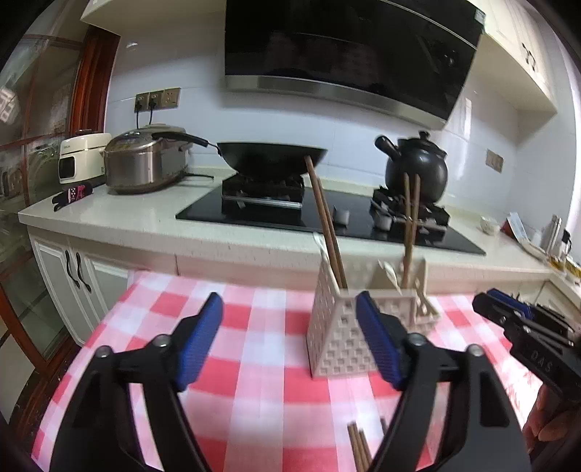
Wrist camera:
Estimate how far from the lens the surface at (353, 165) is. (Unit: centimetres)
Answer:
88.0 centimetres
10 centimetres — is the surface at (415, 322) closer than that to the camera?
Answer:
No
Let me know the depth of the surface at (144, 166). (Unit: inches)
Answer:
21.2 inches
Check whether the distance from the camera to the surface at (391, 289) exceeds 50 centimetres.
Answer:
No
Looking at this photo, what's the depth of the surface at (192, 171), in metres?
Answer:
0.858 metres
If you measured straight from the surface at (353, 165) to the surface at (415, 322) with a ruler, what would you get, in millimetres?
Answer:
797 millimetres
